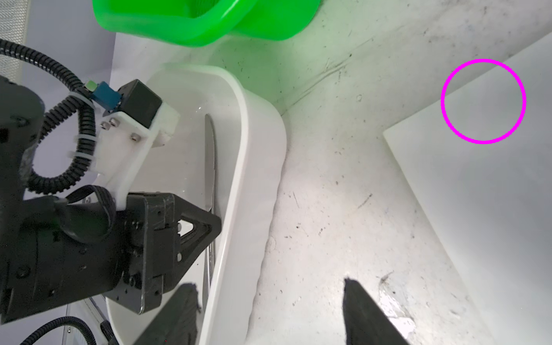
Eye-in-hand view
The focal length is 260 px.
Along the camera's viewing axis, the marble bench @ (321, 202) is 0.201 m out.
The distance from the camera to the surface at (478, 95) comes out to 0.144 m.
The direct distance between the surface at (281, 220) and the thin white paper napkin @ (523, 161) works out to 0.154 m.
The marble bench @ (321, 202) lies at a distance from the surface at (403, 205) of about 0.056 m.
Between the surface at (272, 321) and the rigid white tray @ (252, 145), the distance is 0.145 m.
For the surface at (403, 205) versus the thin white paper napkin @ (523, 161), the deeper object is the surface at (403, 205).
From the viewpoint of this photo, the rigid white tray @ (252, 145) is 0.165 m away.
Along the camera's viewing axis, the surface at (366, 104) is 0.181 m out.
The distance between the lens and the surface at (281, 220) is 0.223 m.
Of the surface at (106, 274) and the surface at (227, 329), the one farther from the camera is the surface at (227, 329).
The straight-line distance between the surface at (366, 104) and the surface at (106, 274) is 0.198 m.
